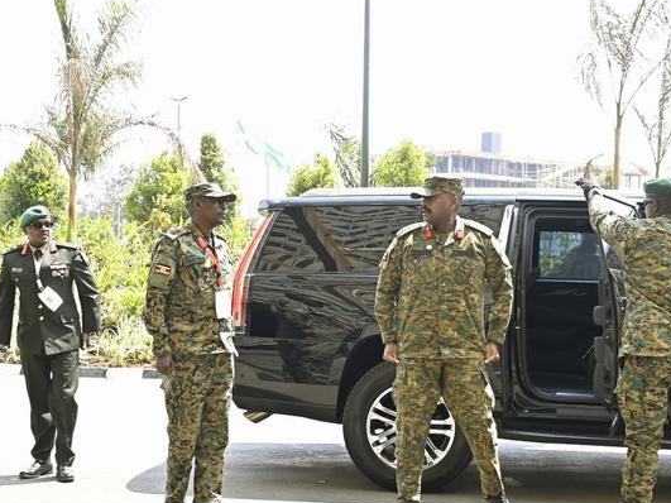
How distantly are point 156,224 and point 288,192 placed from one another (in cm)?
1794

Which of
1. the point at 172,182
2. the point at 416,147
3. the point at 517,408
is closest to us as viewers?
the point at 517,408

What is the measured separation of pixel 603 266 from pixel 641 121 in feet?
56.1

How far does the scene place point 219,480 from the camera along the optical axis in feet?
20.4

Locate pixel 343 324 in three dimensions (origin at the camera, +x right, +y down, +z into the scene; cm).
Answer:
(5, 45, 699)

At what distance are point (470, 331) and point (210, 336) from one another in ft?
4.50

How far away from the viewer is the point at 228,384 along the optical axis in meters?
6.12

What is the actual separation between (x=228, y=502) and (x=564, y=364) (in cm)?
265

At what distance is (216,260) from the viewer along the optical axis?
6.07 metres

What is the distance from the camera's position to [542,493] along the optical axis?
711 cm

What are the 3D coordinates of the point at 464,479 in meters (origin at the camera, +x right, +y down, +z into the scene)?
(0.85, 1.51, 7.51)

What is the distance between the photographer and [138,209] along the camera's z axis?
145ft

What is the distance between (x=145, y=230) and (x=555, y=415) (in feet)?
54.4

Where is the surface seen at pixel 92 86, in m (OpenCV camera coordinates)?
(-3.77, -2.56, 17.70)

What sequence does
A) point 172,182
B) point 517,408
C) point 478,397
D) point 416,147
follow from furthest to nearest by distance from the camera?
point 416,147, point 172,182, point 517,408, point 478,397

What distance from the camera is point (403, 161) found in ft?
167

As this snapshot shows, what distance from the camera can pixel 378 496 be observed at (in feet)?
22.6

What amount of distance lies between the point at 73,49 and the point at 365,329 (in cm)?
1213

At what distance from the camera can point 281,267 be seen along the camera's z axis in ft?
23.6

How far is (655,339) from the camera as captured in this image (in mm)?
5604

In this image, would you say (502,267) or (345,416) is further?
(345,416)

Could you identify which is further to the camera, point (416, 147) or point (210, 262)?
point (416, 147)
